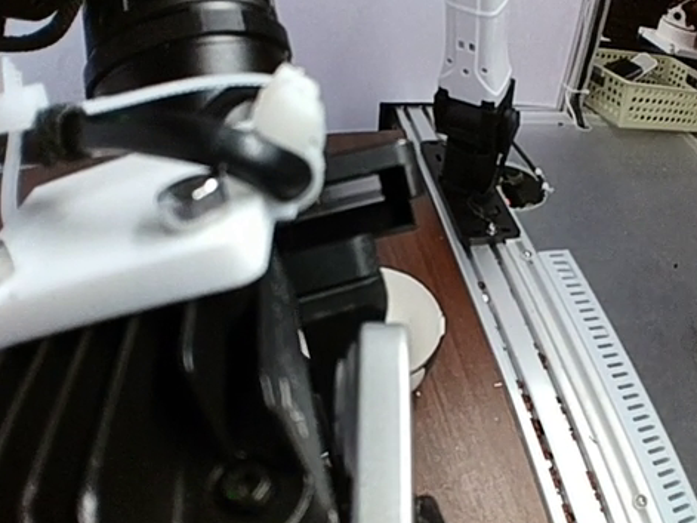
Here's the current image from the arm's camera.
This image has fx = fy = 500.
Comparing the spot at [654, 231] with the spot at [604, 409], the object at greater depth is the spot at [654, 231].
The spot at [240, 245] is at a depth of 4 cm.
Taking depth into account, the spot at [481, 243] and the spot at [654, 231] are 24 cm apart.
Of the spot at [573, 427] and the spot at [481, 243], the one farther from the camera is the spot at [481, 243].
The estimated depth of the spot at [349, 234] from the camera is 11 cm.
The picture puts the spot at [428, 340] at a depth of 36 cm.
